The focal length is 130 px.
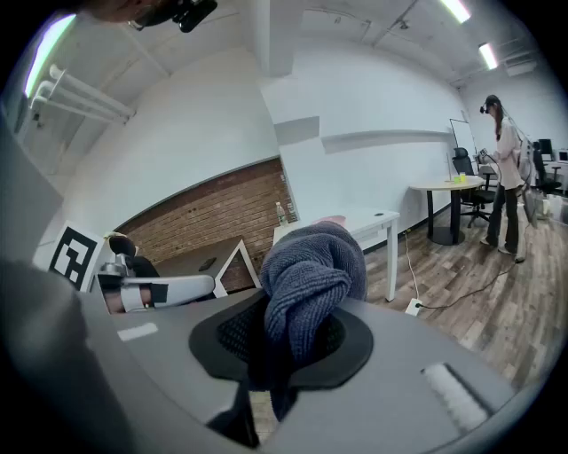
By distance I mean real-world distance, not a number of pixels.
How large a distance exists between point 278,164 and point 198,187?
0.907 metres

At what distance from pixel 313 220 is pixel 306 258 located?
1.084m

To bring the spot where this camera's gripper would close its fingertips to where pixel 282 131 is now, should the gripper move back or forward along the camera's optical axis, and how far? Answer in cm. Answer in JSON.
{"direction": "forward", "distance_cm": 90.7}

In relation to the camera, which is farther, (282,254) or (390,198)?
(390,198)

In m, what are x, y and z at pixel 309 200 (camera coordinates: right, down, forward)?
(0.240, -0.197, 1.233)

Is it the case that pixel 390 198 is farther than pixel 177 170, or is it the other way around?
pixel 390 198

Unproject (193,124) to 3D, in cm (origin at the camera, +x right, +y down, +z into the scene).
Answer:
(-92.3, -100.1, 104.2)

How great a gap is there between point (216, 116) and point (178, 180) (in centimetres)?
75.5

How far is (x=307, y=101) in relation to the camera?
3.023 ft

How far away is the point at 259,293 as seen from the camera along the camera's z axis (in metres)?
0.092

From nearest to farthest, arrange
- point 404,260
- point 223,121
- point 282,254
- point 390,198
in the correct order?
point 282,254 < point 223,121 < point 404,260 < point 390,198

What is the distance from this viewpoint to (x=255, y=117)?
3.589ft

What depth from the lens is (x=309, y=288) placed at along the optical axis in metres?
0.068

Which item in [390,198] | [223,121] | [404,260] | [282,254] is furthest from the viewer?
[390,198]

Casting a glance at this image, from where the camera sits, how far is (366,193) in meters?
1.459

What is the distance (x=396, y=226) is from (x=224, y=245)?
1416 millimetres

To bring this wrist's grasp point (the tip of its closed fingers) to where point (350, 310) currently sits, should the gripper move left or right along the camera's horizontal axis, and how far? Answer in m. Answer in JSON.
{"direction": "right", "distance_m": 0.045}

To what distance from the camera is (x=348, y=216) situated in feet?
3.032

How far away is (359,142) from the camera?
53.04 inches

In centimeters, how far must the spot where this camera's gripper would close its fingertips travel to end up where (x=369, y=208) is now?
107.8

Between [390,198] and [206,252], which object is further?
[390,198]

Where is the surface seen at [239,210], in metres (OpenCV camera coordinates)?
(-0.475, -0.119, 1.384)

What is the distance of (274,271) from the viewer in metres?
0.087

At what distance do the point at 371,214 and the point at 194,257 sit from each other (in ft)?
4.874

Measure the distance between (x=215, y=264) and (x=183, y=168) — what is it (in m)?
1.042

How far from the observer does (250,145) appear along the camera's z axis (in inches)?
45.16

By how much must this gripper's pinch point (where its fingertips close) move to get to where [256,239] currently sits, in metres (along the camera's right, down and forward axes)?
(-0.299, 0.147, 1.345)
